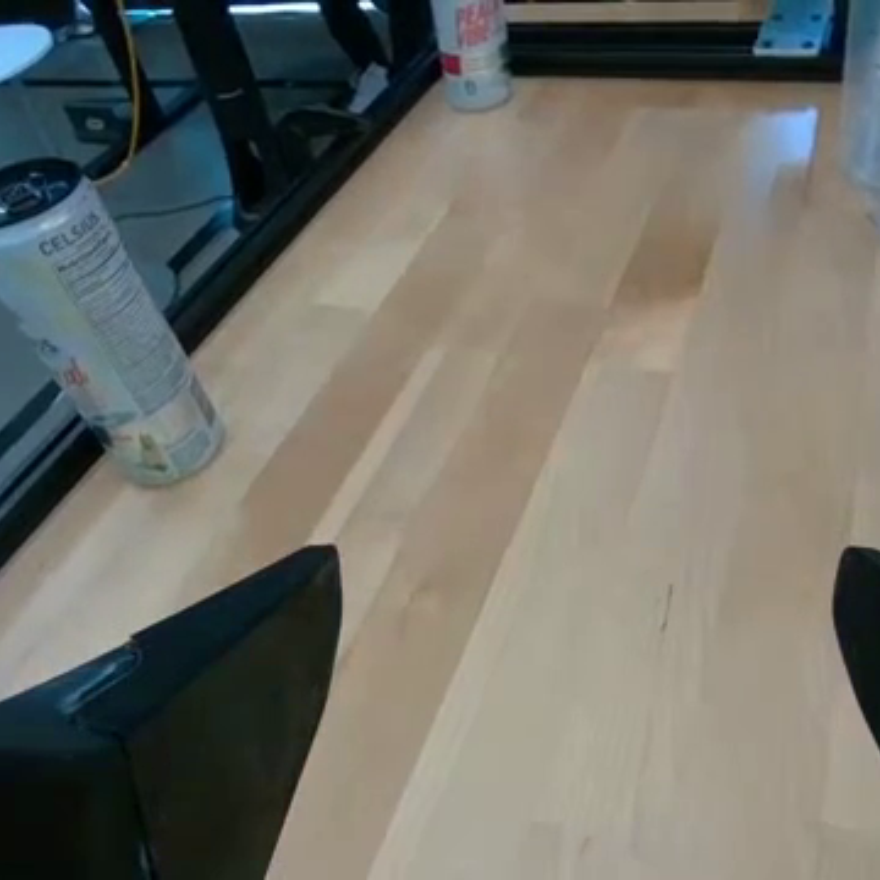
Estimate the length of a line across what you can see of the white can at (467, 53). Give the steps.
Physical span ≈ 5.2 cm
Endpoints: (441, 56), (504, 51)
Span in the image = sqrt((504 - 441)^2 + (56 - 51)^2) = 63 px
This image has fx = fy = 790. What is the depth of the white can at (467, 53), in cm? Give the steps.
Distance from the camera = focal length * physical span / span in the image = 790 * 5.2 / 63 = 65.2 cm
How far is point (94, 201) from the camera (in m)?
0.32
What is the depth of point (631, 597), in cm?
33.1
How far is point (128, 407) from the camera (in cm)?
37.0
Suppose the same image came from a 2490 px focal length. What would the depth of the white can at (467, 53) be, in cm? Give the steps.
Distance from the camera = focal length * physical span / span in the image = 2490 * 5.2 / 63 = 205.5 cm
